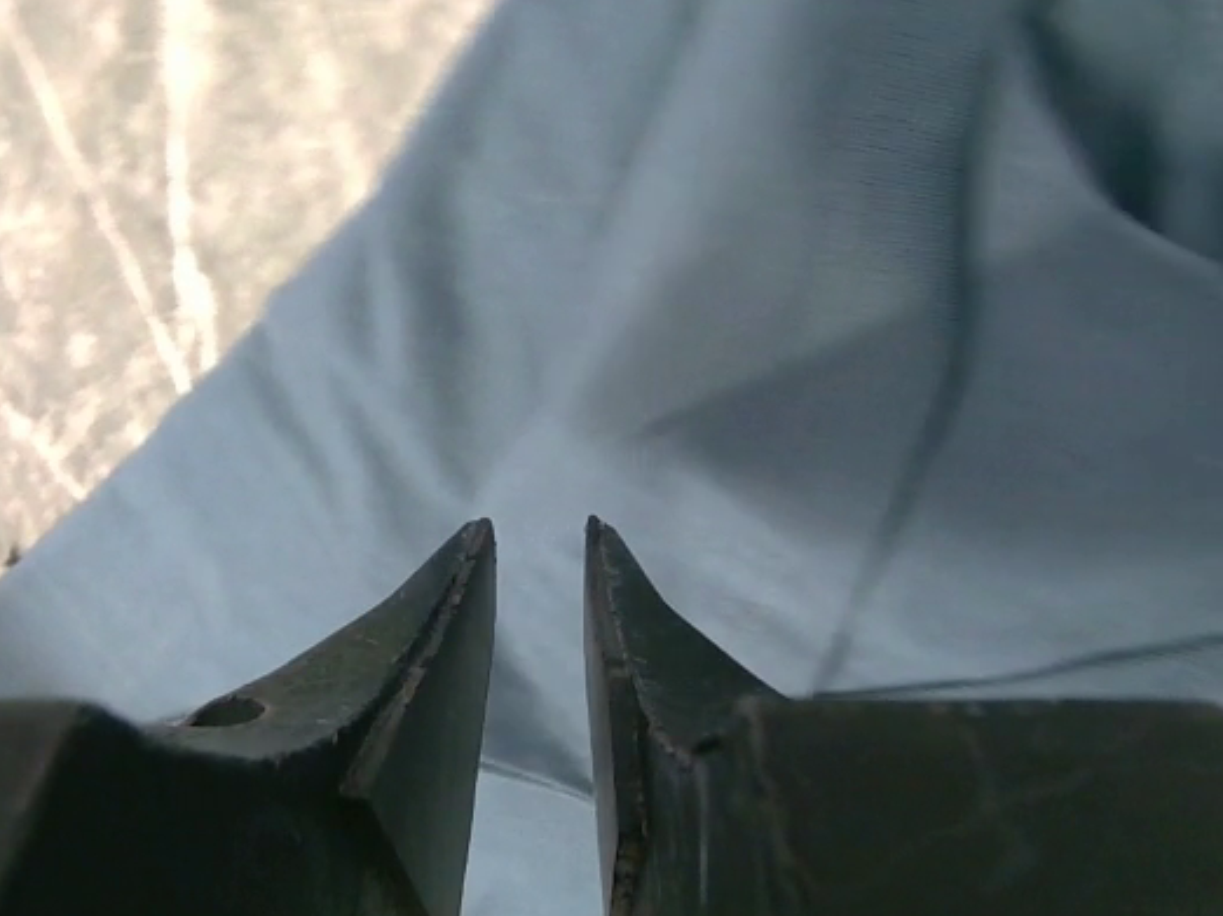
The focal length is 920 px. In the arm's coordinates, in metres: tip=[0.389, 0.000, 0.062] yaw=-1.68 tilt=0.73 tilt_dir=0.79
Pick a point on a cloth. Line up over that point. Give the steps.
Cloth: pixel (835, 237)
Spot straight below the gripper: (674, 445)
Gap right in the image ≈ 0.026 m
Gap up in the image ≈ 0.045 m
Image right, in the arm's axes = (cos(yaw), sin(yaw)) = (cos(-1.68), sin(-1.68)) = (-0.109, -0.994)
Image up, in the arm's axes = (-sin(yaw), cos(yaw)) = (0.994, -0.109)
Move = gap right · image right + gap up · image up = 0.026 · (-0.109, -0.994) + 0.045 · (0.994, -0.109) = (0.042, -0.031) m
Goal = tip + move = (0.389, 0.000) + (0.042, -0.031) = (0.431, -0.031) m
Length of the move = √(0.042² + (-0.031)²) = 0.052 m
Lined up to begin with (within 0.02 m)? 0.052 ≥ 0.02, so no
